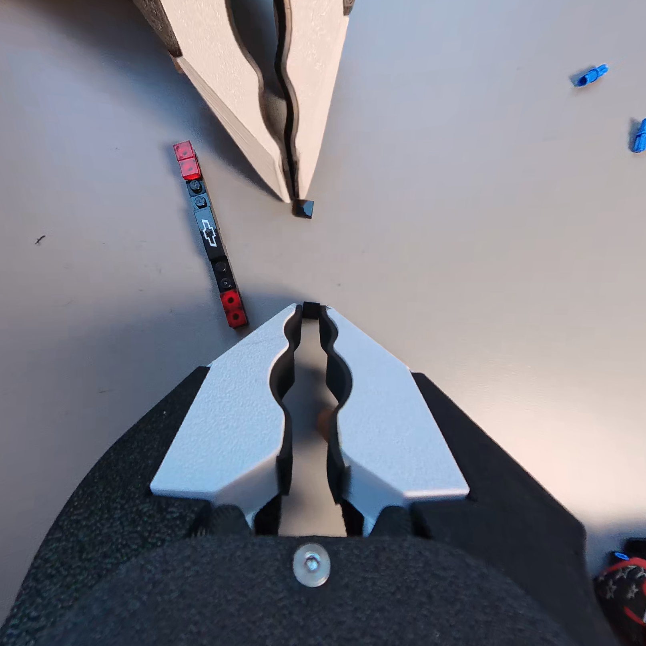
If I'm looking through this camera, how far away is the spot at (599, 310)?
16.4 centimeters
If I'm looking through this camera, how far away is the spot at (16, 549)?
13.5 centimeters
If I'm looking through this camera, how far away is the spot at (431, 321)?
15.9 centimeters
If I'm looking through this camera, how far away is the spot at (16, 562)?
13.5 centimeters
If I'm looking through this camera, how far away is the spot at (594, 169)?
17.1 centimeters
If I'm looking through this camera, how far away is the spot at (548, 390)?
15.8 centimeters
